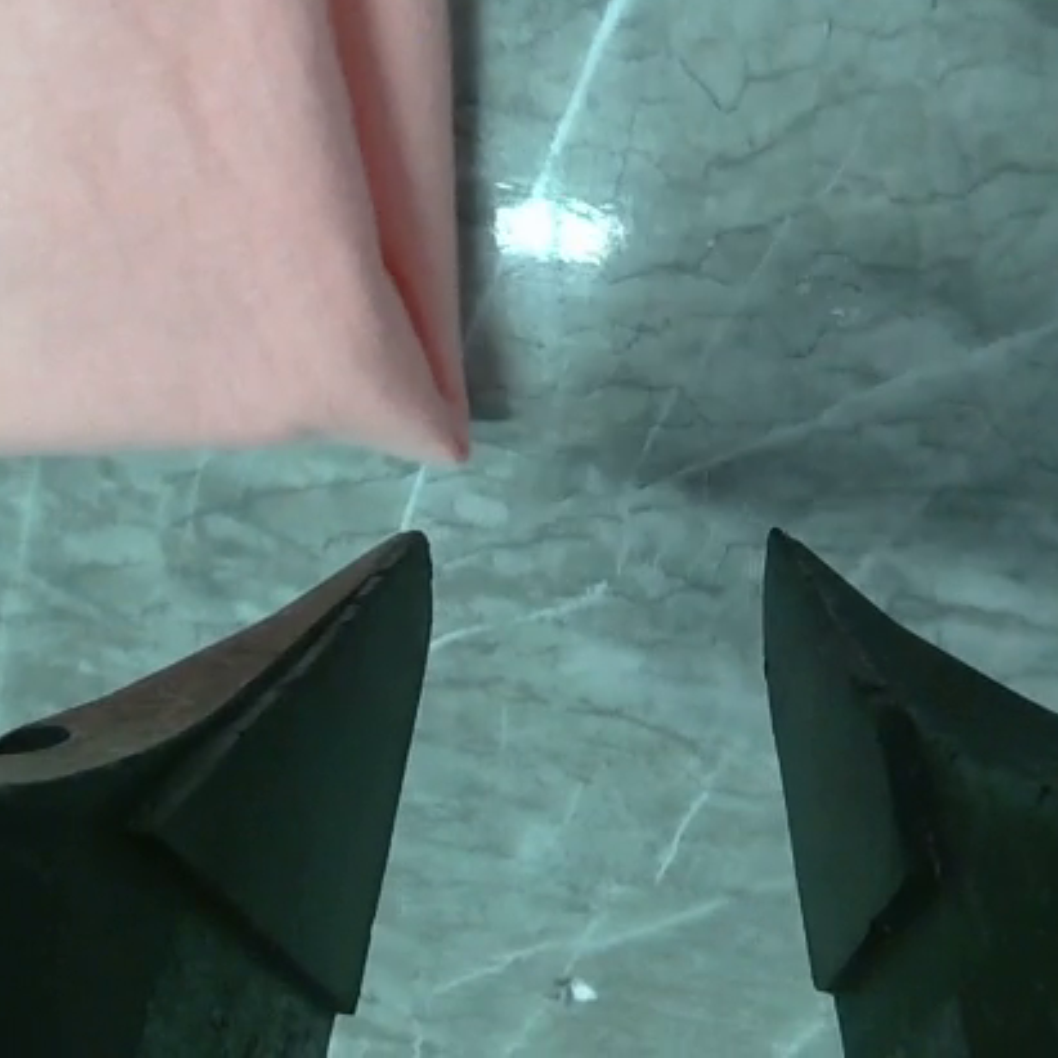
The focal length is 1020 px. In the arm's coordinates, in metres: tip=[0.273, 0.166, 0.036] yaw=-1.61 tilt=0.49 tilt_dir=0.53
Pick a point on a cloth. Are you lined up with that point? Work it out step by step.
Cloth: pixel (119, 93)
Spot straight below the gripper: (639, 480)
Error right in the picture: about -0.066 m
Error up in the picture: about 0.064 m
Picture right, in the arm's axes = (cos(yaw), sin(yaw)) = (cos(-1.61), sin(-1.61)) = (-0.039, -0.999)
Picture up, in the arm's axes = (-sin(yaw), cos(yaw)) = (0.999, -0.039)
Move = error right * picture right + error up * picture up = -0.066 * (-0.039, -0.999) + 0.064 * (0.999, -0.039) = (0.067, 0.063) m
New position = tip + move = (0.273, 0.166) + (0.067, 0.063) = (0.340, 0.229) m
Length of the move = sqrt(0.067^2 + 0.063^2) = 0.092 m
Lined up (within 0.02 m)? 0.092 >= 0.02, so no
